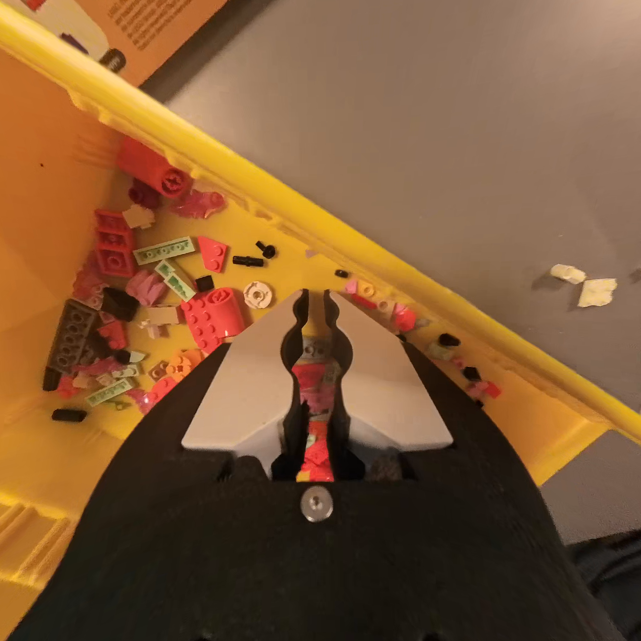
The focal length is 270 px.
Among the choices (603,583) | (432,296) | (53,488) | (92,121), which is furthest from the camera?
(603,583)

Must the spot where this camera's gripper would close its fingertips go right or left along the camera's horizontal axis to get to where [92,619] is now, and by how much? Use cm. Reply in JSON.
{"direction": "left", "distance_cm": 3.2}

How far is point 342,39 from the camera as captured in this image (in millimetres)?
121

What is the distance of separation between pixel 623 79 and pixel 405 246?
0.403ft

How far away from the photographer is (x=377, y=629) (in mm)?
37

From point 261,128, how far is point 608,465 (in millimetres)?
347

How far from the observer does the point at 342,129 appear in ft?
0.435

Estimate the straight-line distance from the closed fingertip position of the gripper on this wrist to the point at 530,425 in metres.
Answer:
0.147

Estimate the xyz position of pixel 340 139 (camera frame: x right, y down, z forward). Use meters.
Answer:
(0.010, -0.090, 0.134)

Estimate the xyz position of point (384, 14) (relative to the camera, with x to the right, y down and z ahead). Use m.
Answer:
(0.028, -0.134, 0.118)

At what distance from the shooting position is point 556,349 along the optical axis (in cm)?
17.9

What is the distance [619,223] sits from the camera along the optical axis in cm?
15.2

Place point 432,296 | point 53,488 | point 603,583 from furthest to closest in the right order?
point 603,583
point 53,488
point 432,296

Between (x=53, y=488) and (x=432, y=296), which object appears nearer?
(x=432, y=296)

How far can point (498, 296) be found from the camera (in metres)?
0.166

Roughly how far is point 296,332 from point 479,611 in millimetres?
81

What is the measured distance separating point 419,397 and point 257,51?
0.526 ft

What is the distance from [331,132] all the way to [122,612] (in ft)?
0.551

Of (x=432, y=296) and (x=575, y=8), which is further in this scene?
(x=575, y=8)

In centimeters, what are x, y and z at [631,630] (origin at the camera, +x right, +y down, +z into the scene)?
(30.2, 30.1, 26.1)

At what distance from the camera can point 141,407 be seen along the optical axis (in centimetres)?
17.6

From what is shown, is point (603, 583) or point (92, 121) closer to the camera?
point (92, 121)

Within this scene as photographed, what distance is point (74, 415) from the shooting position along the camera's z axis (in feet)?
0.578

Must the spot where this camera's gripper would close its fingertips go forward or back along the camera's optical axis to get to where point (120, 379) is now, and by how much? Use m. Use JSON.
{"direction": "forward", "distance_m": 0.019}

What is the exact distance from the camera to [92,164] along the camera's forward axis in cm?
12.0

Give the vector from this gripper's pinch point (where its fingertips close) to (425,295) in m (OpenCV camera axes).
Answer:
(0.023, 0.010, -0.094)
